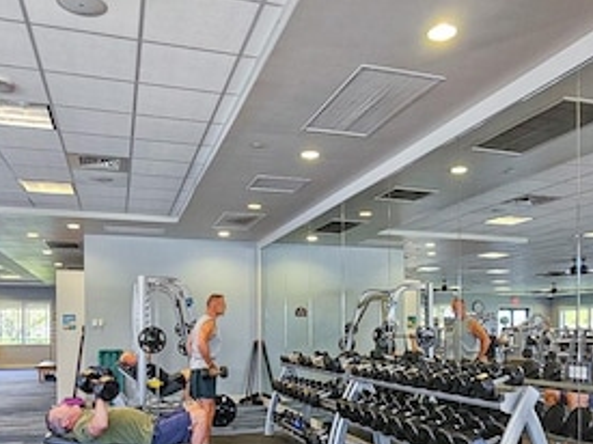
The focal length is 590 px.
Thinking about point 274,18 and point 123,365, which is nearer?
point 274,18

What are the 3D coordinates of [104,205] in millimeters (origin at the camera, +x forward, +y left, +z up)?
(7756, 2453, 141)

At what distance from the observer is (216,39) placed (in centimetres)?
354

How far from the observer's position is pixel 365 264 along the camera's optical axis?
7079 millimetres

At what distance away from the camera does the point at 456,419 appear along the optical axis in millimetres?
3477

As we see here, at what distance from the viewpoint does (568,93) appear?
3.62m

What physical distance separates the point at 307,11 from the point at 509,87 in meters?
1.54

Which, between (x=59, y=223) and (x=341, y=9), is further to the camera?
(x=59, y=223)

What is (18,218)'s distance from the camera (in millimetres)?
8258

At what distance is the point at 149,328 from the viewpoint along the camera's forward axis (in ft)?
19.2

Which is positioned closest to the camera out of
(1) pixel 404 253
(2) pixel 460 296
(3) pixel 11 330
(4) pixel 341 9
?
(4) pixel 341 9

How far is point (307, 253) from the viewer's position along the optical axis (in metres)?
8.51

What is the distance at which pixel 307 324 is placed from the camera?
27.4 feet

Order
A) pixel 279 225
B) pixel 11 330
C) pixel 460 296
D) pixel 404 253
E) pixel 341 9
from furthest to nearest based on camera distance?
pixel 11 330
pixel 279 225
pixel 404 253
pixel 460 296
pixel 341 9

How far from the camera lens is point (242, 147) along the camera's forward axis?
508cm

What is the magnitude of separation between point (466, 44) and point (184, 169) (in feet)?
11.4

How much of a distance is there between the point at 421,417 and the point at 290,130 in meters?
2.34

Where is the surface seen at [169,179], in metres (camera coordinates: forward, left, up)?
(6.53, 1.36, 0.39)

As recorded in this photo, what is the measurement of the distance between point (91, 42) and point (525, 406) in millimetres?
3151

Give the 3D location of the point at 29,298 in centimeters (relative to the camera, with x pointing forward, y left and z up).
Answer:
(1889, 855, -257)

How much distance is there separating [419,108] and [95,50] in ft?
6.93

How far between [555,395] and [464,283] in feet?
6.97
